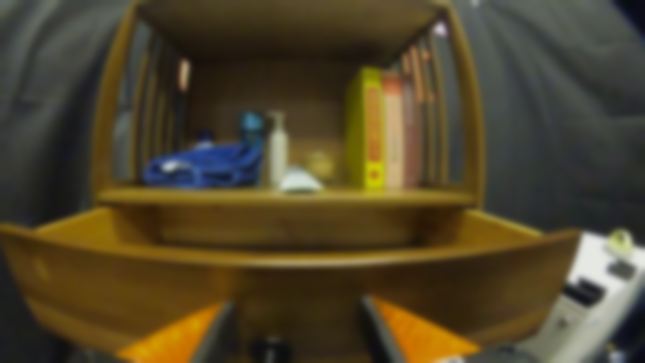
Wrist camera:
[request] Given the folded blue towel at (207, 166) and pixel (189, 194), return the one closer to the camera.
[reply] pixel (189, 194)
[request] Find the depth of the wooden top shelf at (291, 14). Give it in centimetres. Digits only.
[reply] 43.1
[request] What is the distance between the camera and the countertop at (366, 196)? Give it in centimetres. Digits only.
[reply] 35.8
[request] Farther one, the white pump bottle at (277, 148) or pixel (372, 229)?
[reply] white pump bottle at (277, 148)
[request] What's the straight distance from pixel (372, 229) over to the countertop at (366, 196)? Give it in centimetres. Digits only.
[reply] 16.9
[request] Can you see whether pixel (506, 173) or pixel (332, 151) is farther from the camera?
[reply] pixel (506, 173)
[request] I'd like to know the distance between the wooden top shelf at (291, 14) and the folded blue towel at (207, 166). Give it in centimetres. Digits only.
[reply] 36.9
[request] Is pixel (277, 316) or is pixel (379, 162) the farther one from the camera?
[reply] pixel (379, 162)
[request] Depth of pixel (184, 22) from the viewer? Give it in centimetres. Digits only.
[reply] 40.1
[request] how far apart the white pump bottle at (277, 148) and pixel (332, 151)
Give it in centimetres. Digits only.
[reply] 14.1
